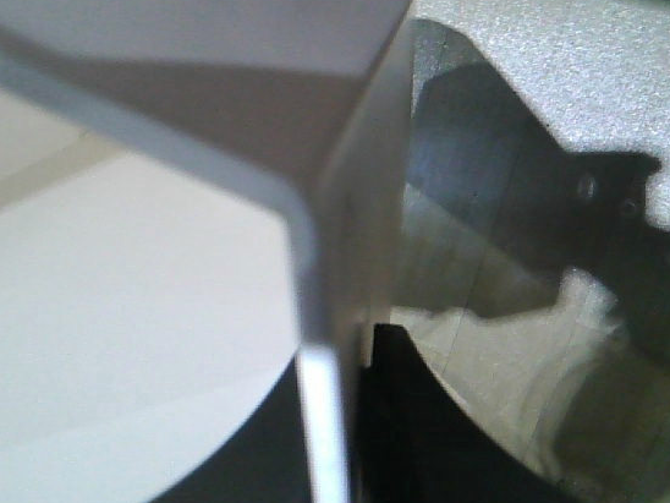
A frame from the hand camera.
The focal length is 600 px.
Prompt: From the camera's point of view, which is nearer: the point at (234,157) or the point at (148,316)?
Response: The point at (234,157).

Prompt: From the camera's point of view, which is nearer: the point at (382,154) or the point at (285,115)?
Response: The point at (285,115).

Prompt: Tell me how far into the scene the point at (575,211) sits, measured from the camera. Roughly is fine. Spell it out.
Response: Six hundred seventy millimetres.

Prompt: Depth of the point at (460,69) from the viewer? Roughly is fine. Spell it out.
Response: Six hundred eighty-one millimetres.

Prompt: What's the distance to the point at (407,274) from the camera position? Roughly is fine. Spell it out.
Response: Seven hundred fifty-five millimetres.

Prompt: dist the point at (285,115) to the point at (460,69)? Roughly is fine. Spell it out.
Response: Six hundred thirty-eight millimetres.

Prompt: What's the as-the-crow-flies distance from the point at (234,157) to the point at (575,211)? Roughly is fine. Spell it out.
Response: Six hundred fifty-nine millimetres.

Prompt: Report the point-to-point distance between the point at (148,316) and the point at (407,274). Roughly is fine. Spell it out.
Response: Four hundred eighty-four millimetres.

